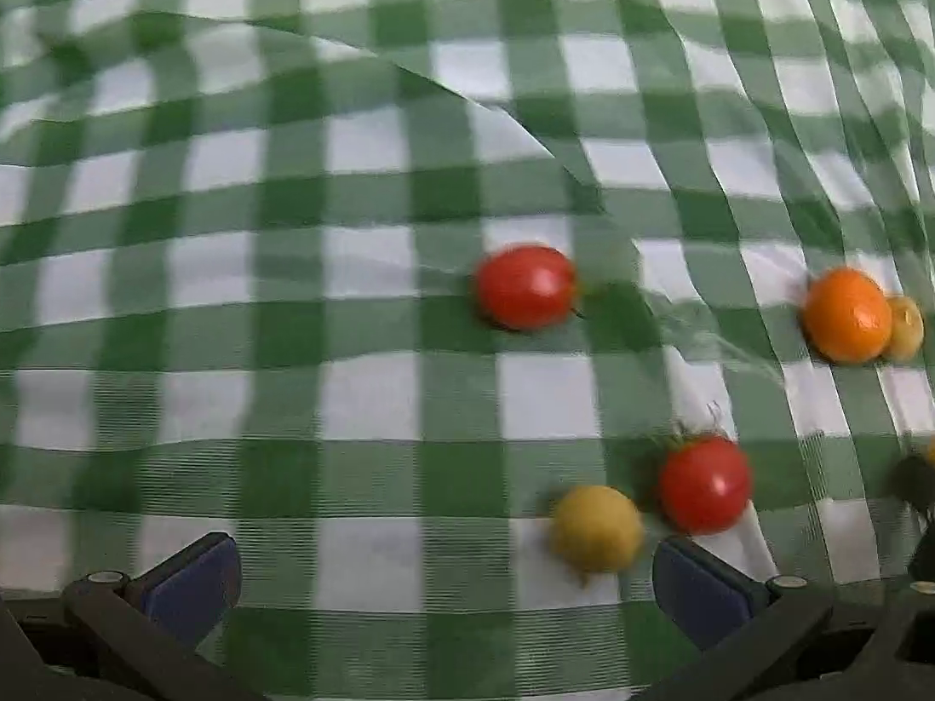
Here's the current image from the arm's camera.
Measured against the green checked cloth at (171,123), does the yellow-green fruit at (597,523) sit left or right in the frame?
right
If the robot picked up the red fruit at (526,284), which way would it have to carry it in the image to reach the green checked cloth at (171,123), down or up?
up
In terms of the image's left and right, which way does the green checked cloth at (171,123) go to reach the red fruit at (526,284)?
right
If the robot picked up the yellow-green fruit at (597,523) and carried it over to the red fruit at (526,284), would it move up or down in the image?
up
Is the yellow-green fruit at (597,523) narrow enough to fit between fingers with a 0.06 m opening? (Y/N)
Y.
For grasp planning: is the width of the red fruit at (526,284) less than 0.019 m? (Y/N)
N.
